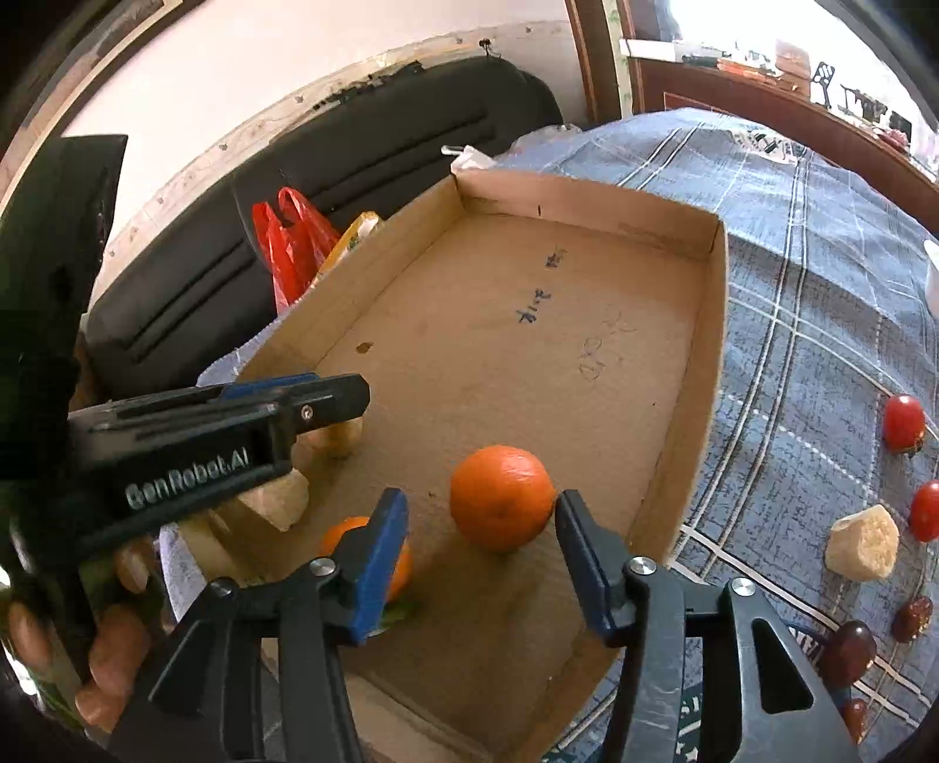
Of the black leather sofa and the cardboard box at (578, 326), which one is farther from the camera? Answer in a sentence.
The black leather sofa is more distant.
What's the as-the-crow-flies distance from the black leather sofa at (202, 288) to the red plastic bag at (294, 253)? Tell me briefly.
About 0.359 m apart.
